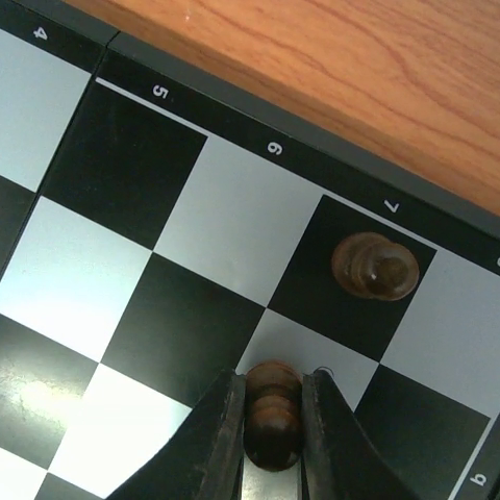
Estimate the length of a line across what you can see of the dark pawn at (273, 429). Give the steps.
Real size: about 2.4 cm
Endpoints: (273, 360), (273, 471)
Size in the image = 471 - 360 = 111 px
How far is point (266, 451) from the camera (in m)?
0.079
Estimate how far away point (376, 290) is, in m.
0.076
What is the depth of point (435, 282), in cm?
10.1
